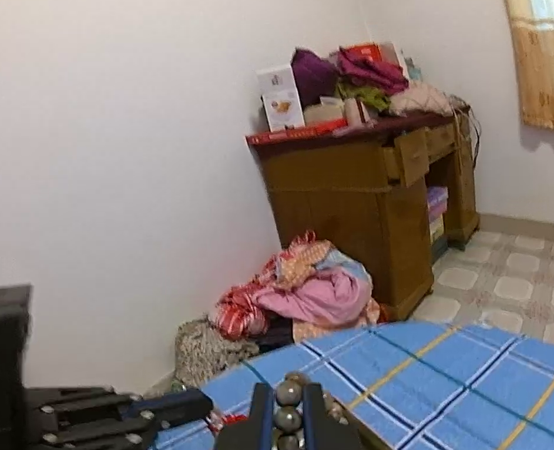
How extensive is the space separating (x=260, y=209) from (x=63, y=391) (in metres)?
1.362

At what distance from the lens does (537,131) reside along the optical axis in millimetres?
1604

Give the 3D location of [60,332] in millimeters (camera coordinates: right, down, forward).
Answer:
(-712, 316, 988)

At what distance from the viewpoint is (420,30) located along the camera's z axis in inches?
72.59

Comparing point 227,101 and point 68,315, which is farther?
point 227,101

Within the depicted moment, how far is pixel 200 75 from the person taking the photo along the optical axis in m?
1.296

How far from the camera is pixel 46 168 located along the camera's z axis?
94.3 cm

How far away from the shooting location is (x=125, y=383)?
114.0cm

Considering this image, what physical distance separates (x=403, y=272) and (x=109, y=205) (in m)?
1.088

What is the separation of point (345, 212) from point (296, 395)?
1246 millimetres

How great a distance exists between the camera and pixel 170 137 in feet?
4.062

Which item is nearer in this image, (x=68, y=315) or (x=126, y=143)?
(x=68, y=315)

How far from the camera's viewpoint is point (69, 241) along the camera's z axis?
1009 mm

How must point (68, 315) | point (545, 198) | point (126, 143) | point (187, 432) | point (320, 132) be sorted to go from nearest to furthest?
point (187, 432) < point (68, 315) < point (126, 143) < point (320, 132) < point (545, 198)

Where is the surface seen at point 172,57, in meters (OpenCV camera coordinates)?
(-0.380, -0.641, 1.208)

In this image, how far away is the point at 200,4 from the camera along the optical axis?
4.136 feet

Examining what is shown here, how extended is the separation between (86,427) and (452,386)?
13.74 inches
